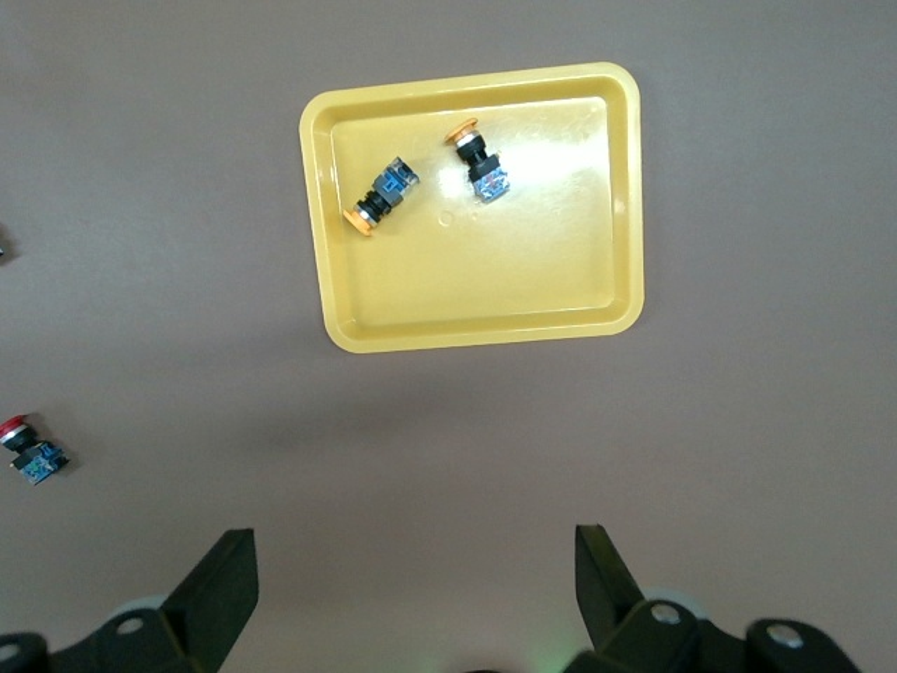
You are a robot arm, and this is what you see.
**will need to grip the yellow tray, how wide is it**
0.333 metres

